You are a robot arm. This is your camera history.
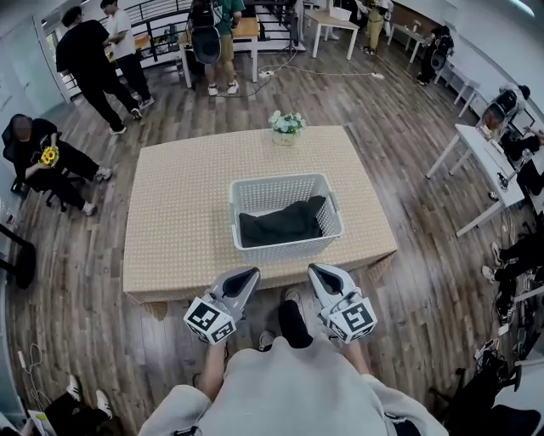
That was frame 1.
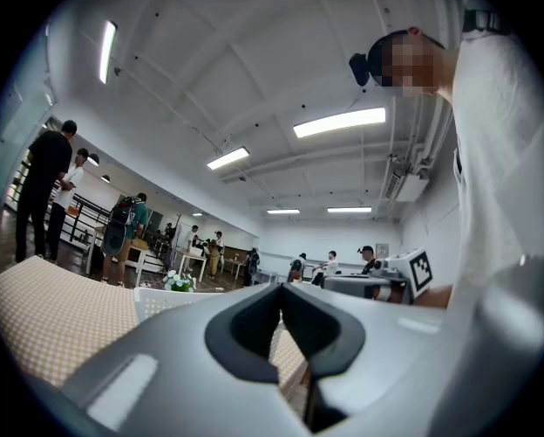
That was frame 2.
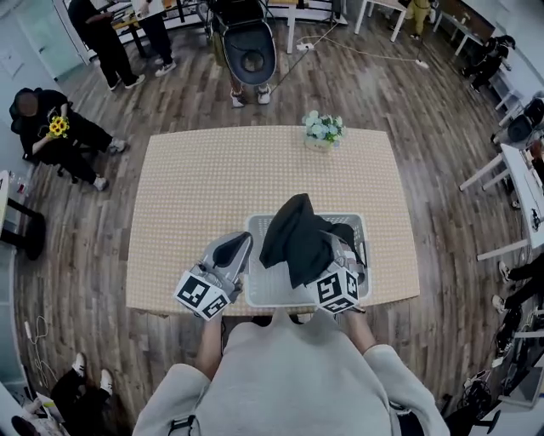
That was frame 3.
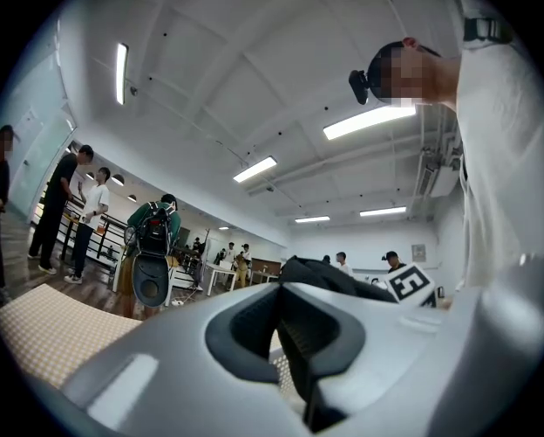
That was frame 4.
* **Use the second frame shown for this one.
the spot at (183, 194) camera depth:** 3.14 m.
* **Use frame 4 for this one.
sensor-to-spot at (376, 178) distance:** 2.52 m.
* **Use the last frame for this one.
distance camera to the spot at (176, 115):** 2.17 m.
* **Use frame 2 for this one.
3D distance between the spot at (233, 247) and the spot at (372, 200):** 5.40 m.
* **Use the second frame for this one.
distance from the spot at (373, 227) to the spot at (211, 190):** 5.42 m.
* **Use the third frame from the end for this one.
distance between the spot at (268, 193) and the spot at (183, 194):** 2.44 m.
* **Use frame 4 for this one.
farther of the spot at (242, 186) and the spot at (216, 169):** The spot at (242, 186).
